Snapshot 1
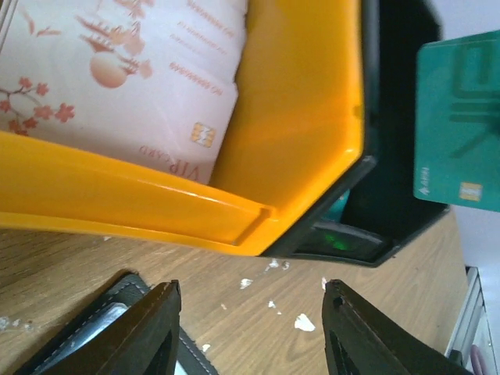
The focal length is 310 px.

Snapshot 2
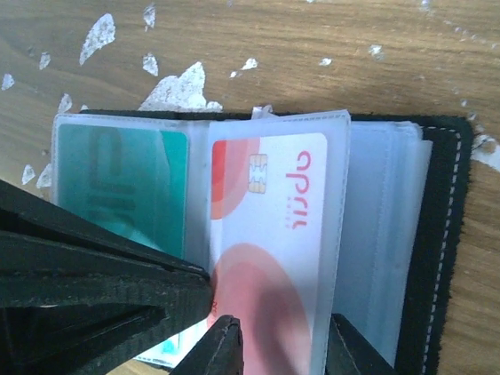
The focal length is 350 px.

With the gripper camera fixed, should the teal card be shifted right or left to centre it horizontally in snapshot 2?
Right
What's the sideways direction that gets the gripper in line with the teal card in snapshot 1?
Right
